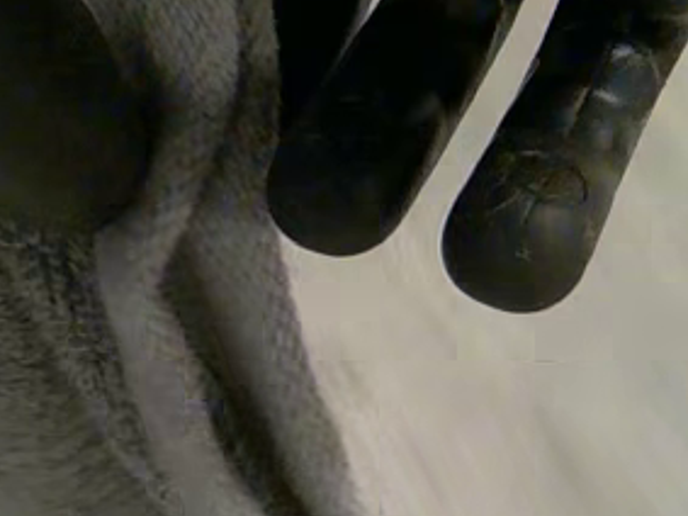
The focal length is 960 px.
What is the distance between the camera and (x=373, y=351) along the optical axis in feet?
1.951

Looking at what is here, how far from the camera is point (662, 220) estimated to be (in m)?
0.545

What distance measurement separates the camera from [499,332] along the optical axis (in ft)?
1.872

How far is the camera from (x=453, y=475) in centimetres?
57.6

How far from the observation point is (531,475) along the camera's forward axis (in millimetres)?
562

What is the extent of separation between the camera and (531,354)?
1.852ft

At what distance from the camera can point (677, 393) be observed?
53.9 cm

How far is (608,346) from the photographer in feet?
1.807
